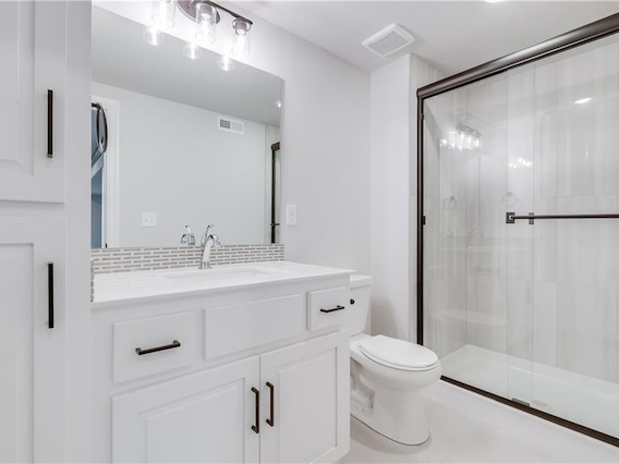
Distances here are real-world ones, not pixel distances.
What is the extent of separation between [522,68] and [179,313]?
7.97 ft

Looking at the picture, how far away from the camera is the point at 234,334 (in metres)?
1.03

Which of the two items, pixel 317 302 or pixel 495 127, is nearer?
pixel 317 302

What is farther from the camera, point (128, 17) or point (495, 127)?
point (495, 127)

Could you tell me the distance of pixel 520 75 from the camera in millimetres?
2332

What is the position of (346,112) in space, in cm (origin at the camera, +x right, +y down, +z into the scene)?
(26, -87, 235)

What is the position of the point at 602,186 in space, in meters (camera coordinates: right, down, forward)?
(1.88, -0.29, 2.14)

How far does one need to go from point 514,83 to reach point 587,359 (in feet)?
6.49

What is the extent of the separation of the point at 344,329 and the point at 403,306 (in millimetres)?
1053

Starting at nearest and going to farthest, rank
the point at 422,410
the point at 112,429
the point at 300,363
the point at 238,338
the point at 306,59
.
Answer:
the point at 112,429 < the point at 238,338 < the point at 300,363 < the point at 422,410 < the point at 306,59

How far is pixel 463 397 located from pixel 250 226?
1.78 m

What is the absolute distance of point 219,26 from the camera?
1669 millimetres

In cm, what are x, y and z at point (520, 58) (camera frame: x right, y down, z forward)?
(123, -102, 193)

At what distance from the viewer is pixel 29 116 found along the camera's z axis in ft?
2.24

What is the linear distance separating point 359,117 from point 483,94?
0.95 meters

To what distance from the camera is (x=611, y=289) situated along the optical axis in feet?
7.06

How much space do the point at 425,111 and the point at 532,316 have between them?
5.61 ft

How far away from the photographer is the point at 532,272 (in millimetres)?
2420

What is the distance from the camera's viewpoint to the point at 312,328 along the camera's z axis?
1.26 metres

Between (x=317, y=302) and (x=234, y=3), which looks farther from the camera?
(x=234, y=3)

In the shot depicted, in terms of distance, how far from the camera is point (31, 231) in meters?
0.69

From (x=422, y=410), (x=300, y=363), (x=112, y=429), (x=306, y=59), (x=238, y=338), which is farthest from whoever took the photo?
(x=306, y=59)

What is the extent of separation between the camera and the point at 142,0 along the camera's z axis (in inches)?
55.6
